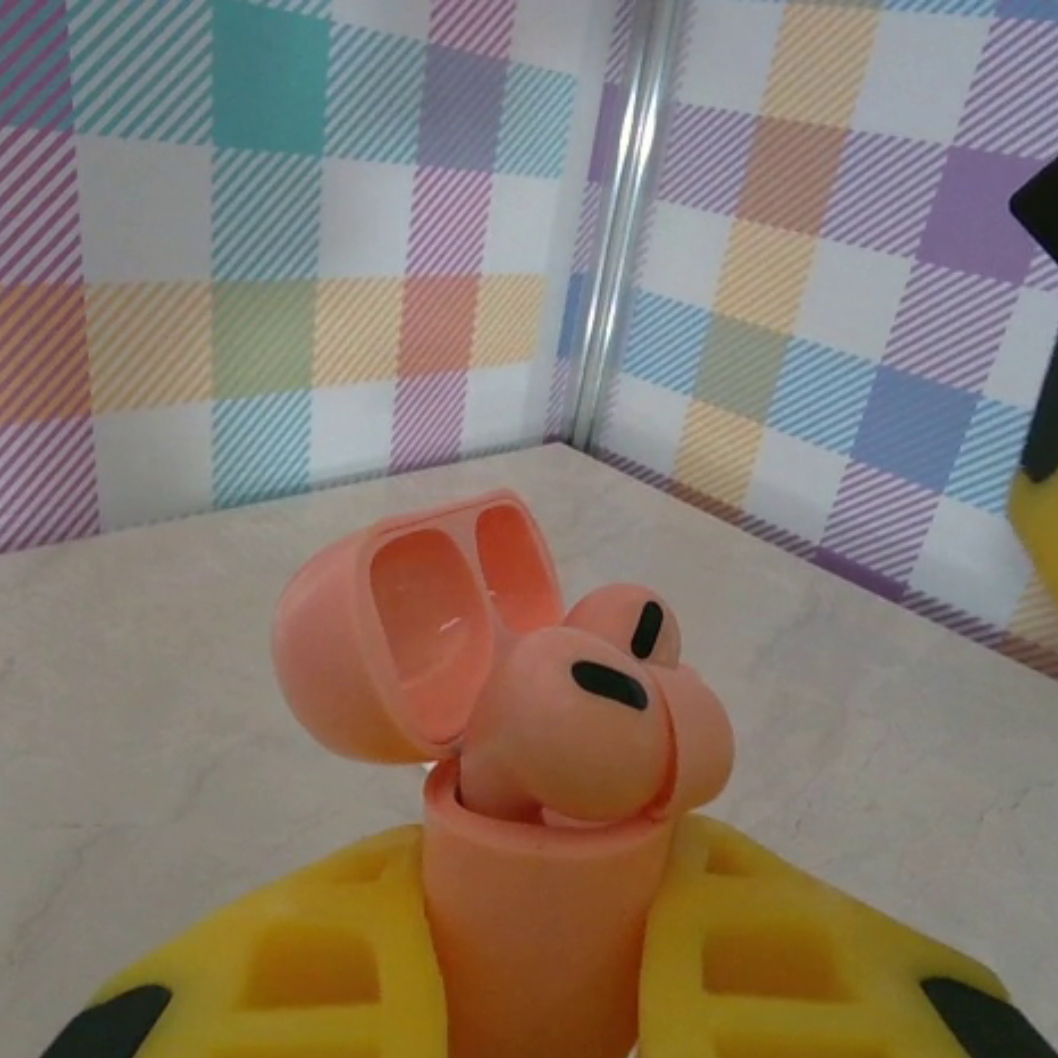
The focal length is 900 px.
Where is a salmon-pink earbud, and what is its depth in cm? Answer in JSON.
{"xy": [571, 736], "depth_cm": 6.4}
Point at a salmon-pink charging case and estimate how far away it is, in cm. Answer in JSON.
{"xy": [407, 618], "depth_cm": 8.4}
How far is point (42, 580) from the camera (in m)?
0.550
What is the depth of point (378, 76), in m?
0.656
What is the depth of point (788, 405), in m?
0.836
